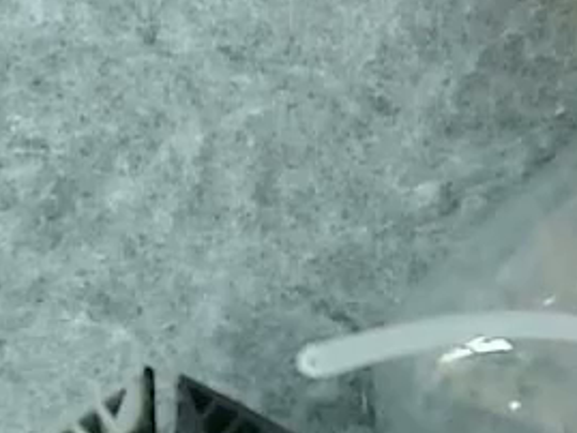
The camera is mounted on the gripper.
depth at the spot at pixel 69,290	16.6cm
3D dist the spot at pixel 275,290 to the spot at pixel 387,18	5.5cm
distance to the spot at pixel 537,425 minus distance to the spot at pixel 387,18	-3.4cm
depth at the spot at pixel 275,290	16.3cm
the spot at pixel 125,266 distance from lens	16.7cm
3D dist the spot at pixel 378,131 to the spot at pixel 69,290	6.0cm
